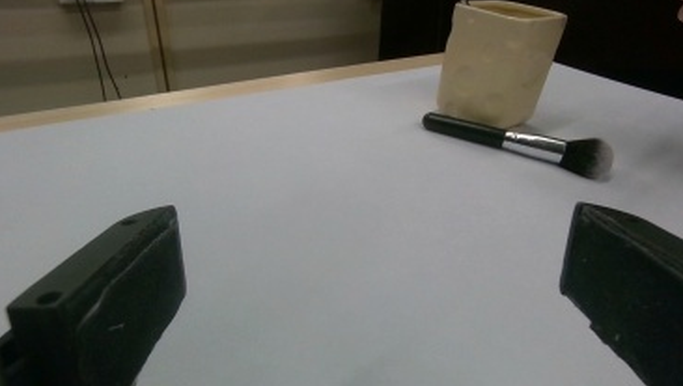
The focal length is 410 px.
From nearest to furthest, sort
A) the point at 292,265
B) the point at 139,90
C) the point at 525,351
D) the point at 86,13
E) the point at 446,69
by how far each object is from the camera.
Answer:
the point at 525,351, the point at 292,265, the point at 446,69, the point at 86,13, the point at 139,90

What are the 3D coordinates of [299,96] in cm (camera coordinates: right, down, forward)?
(-4.7, -10.8, 45.1)

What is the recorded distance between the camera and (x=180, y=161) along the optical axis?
0.318 meters

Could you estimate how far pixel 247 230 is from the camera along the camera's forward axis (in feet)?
0.838

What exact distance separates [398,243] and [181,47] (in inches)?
55.68

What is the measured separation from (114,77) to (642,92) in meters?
1.407

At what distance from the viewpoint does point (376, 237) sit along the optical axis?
0.851 feet

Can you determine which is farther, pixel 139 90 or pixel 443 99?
pixel 139 90

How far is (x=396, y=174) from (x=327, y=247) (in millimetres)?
106

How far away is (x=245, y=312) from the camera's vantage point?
8.00 inches

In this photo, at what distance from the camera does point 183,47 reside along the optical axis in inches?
55.83

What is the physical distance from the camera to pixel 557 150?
353mm

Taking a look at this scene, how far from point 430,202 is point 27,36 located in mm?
1338

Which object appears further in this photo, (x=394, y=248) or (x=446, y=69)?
(x=446, y=69)

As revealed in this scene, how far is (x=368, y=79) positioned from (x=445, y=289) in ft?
1.153

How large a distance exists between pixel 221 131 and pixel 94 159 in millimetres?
105

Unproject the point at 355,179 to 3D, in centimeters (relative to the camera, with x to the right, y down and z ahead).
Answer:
(1.1, -1.0, 31.5)

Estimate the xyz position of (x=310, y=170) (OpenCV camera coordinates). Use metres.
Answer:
(-0.024, -0.018, 0.321)

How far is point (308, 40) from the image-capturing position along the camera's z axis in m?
1.688

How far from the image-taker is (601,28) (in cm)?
84.3

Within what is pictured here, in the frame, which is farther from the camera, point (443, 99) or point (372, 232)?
point (443, 99)

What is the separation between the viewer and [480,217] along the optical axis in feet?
0.943

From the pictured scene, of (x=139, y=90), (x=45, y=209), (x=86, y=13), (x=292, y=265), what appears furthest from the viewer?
(x=139, y=90)
